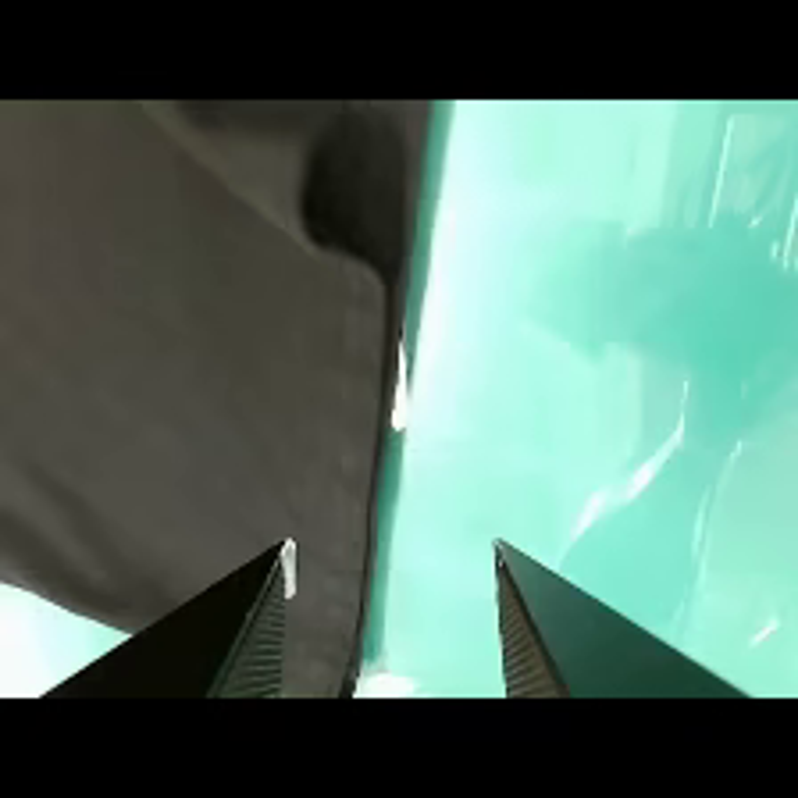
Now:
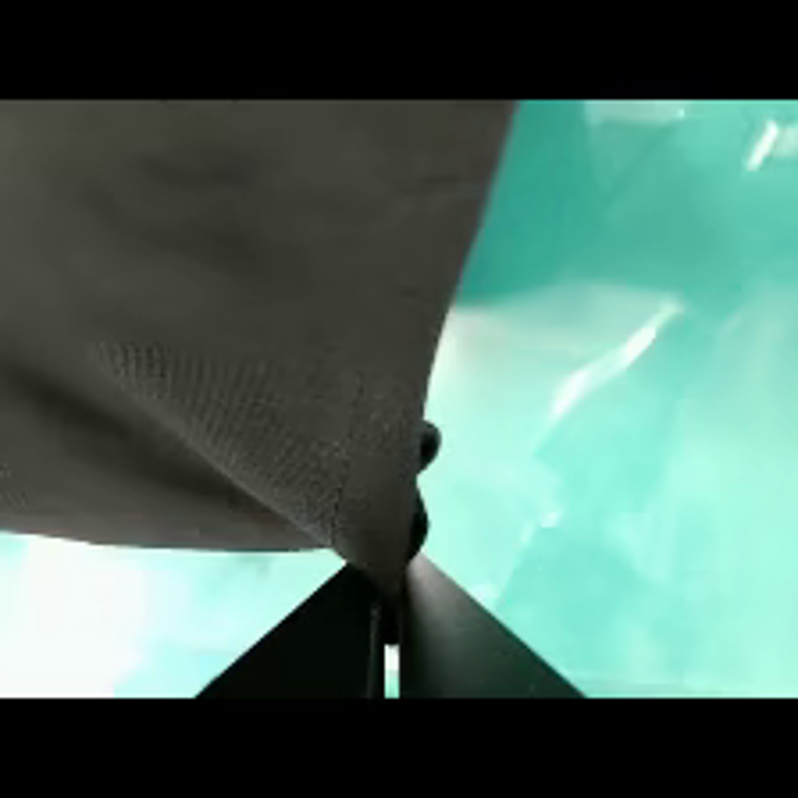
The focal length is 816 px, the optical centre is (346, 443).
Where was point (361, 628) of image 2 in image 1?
on the gripper
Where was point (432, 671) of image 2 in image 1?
on the gripper
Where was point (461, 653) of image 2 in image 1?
on the gripper
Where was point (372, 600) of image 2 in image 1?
on the gripper
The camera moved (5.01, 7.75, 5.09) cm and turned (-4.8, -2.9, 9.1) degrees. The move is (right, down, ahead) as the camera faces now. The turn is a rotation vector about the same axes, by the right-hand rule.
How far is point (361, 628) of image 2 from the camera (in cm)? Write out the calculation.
Same point in image 1: it moves with the camera, so can't triangulate
Depth by eye ≈ 12.3 cm
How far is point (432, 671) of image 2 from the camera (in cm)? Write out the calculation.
Same point in image 1: it moves with the camera, so can't triangulate
Depth by eye ≈ 12.0 cm
